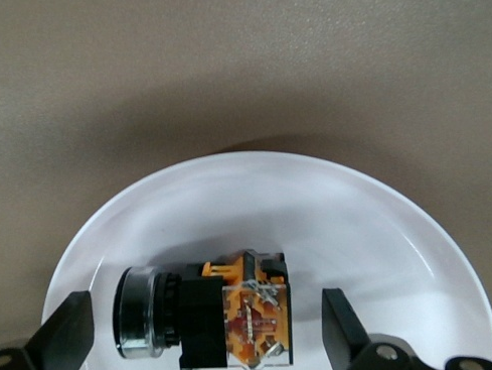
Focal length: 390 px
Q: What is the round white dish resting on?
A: The dish is resting on a plain brownish-grey surface.
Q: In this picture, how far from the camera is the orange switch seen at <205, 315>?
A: 0.147 meters.
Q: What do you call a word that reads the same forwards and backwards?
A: A palindrome
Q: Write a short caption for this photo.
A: Switch-like part between gripper fingers
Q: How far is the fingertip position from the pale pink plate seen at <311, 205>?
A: 0.058 meters.
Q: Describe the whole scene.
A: A black, orange and clear component with a silver ring lies on its side in a round white dish. Two black gripper fingers reach in from the lower left and lower right, on either side of it. The dish sits on a plain brownish-grey surface.
